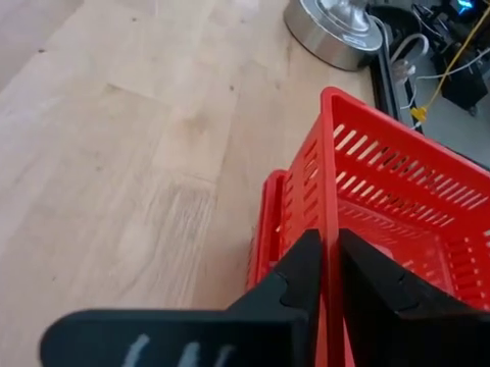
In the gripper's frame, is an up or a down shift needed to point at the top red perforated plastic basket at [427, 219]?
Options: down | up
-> down
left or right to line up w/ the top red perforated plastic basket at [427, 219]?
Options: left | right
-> right
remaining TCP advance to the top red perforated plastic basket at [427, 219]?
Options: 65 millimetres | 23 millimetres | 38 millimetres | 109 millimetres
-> 109 millimetres
